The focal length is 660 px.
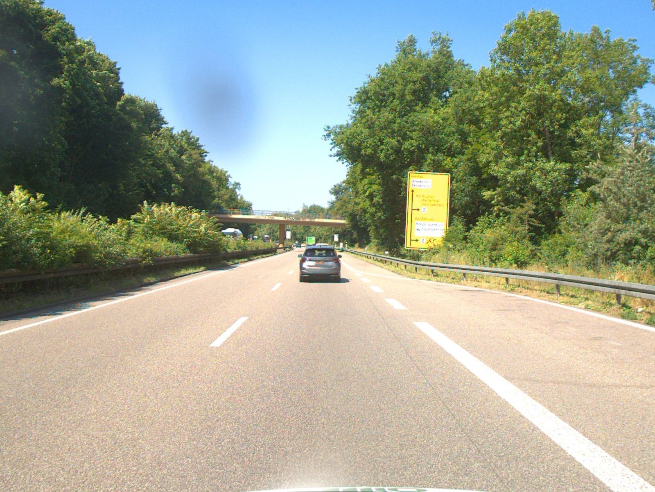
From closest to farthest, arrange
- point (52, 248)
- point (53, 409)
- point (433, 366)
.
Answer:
point (53, 409) < point (433, 366) < point (52, 248)

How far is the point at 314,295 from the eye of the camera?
65.3 feet

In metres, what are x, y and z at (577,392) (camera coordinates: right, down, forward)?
(2.68, 1.50, 7.04)

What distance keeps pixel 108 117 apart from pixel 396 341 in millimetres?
68469

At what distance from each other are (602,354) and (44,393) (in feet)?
24.4

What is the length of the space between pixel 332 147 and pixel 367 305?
125ft

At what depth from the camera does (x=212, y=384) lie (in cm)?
720

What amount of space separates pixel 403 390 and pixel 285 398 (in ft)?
4.25

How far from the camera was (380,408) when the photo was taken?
6.25 metres

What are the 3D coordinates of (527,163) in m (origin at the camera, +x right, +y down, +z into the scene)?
(11.21, -4.41, 36.78)

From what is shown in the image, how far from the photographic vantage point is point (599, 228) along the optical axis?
2163cm

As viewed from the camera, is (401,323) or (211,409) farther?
(401,323)

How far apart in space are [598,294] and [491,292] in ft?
13.4

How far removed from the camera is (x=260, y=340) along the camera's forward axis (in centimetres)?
1064

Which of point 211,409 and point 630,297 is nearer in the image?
point 211,409

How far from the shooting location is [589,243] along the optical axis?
22.3 m

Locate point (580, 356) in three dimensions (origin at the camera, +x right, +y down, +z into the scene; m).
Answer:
(3.62, 1.50, 9.41)

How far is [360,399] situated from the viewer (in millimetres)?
6581

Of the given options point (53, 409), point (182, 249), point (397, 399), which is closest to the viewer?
point (53, 409)

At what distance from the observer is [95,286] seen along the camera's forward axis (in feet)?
63.2

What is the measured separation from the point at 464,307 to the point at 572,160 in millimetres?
26604

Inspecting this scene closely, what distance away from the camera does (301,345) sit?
10.1 meters

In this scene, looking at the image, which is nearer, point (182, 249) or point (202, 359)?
point (202, 359)
